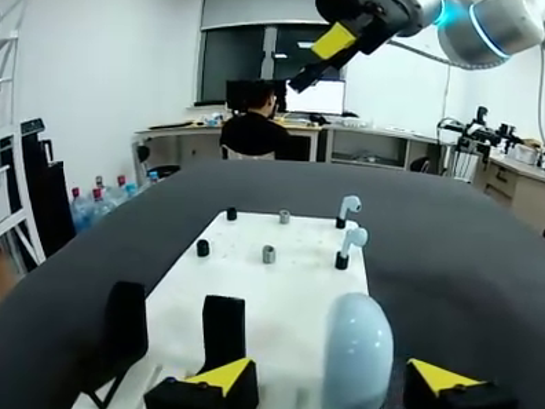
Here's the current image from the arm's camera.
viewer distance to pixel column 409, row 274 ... 8.7 inches
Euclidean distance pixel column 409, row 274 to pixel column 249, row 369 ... 7.1 inches
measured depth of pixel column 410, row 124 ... 99.5 inches
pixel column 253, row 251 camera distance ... 10.1 inches
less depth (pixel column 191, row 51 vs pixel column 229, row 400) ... pixel column 229, row 400
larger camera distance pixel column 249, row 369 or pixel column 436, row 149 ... pixel column 436, row 149
